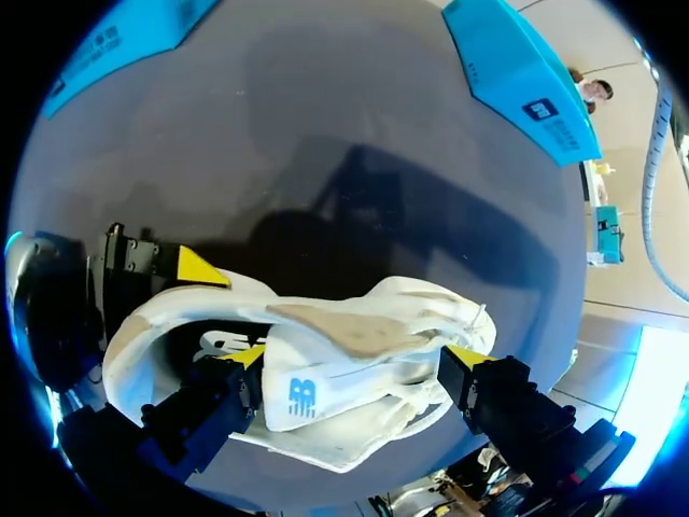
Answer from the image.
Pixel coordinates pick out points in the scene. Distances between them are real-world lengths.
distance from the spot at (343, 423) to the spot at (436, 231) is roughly 7.5 in
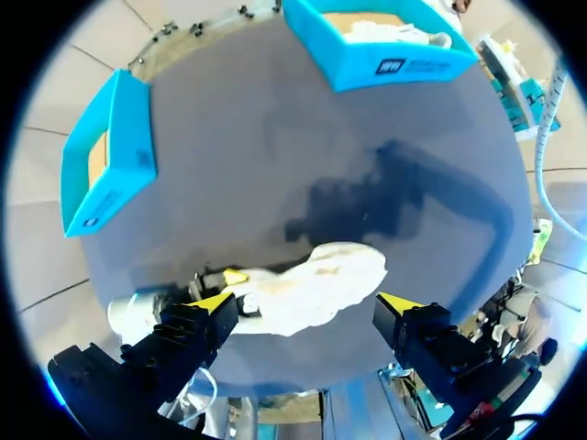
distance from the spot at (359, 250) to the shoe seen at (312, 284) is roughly 3.8 in
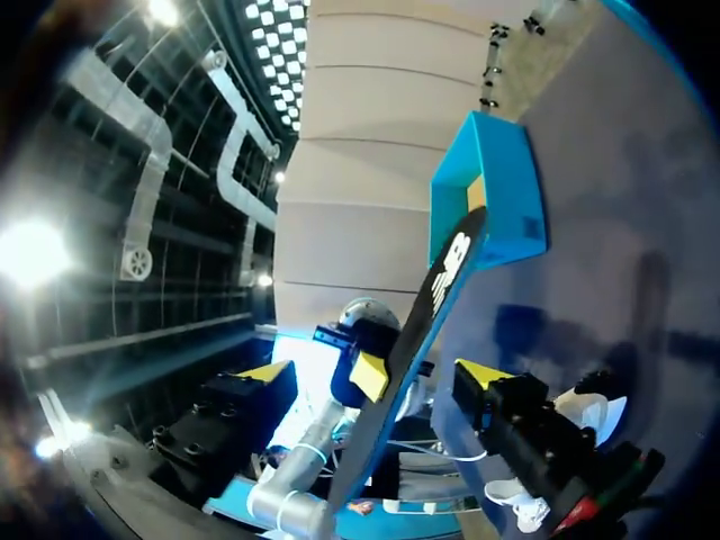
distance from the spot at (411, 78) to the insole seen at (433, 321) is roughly 96.1 in
